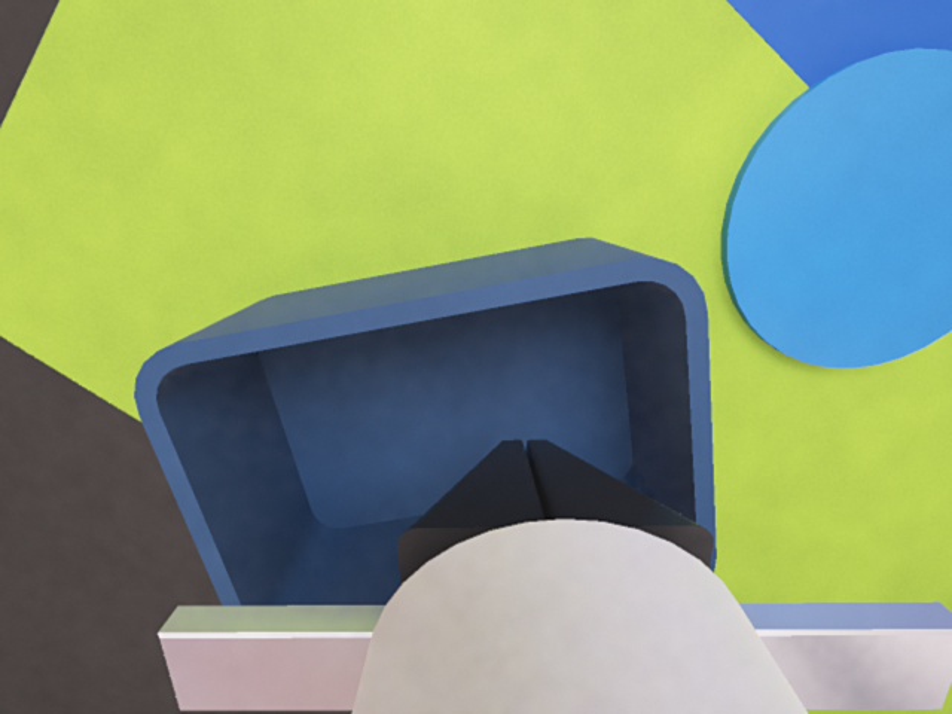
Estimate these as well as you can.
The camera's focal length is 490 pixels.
Operator: What is the Euclidean distance from the gripper fingertips to the coaster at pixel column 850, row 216? Round it. Answer in a sentence.
Robot: From the fingertips, the distance to the coaster comes to 5 inches.
Operator: In a straight line, how far is pixel column 2, row 174 from the fingertips? Round it. Answer in a sentence.
Robot: Measured at the fingertips, my distance to pixel column 2, row 174 is 7 inches.
Operator: how much sideways and how much vertical for the gripper to target pixel column 249, row 66
Round it. Answer in a sentence.
Robot: Aiming the tool tip at pixel column 249, row 66 without moving forward requires 3 inches left and 4 inches up.
Operator: I want to know the distance between the gripper fingertips and pixel column 753, row 256. Round it. Answer in a sentence.
Robot: From the fingertips, the distance to pixel column 753, row 256 comes to 4 inches.
Operator: do i go right to grab the bin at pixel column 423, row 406?
Robot: No.
Operator: How far must I push the gripper forward so the fingertips line up with pixel column 249, row 66? Round it. Answer in a sentence.
Robot: In the pointing direction, the distance still to close between the jaws and pixel column 249, row 66 is 1 inch.
Operator: What's the approach-axis offset to the bin from the fingertips? Round it. Answer in a sentence.
Robot: The bin lies ahead of the gripper tips, along the gripper axis, by 1 inch.
